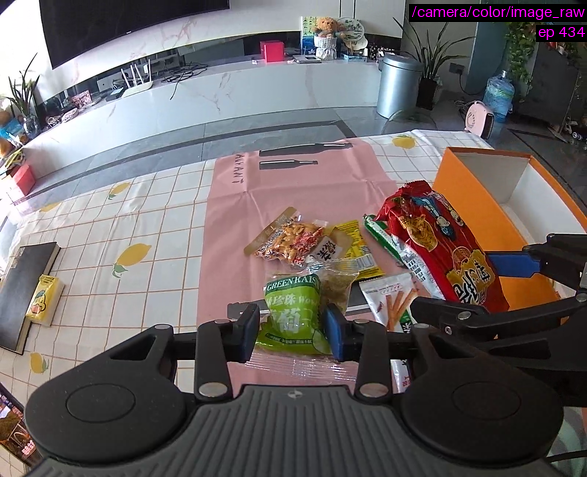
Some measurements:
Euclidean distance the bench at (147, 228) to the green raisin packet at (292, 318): 32 cm
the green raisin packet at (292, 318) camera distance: 14 cm
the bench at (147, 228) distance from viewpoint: 37 cm
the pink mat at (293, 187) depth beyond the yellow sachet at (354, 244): 8 cm
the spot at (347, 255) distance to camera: 31 cm
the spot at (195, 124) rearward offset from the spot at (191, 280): 115 cm
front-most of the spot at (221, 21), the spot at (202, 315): the spot at (202, 315)
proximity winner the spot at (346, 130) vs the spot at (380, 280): the spot at (380, 280)
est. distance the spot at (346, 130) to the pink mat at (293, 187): 114 cm
